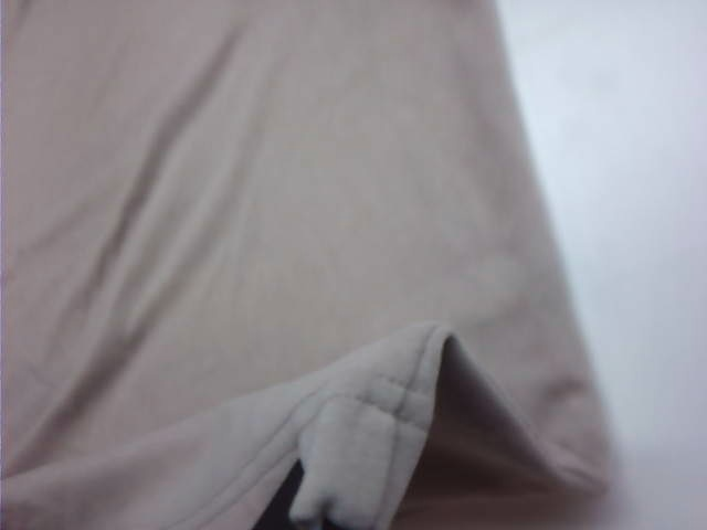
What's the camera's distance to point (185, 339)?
Roughly 25.5 cm from the viewpoint.
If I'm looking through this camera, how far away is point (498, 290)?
Close to 17.2 cm.
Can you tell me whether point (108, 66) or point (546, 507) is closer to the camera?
That would be point (546, 507).
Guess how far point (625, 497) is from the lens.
I'd estimate 14.5 cm.
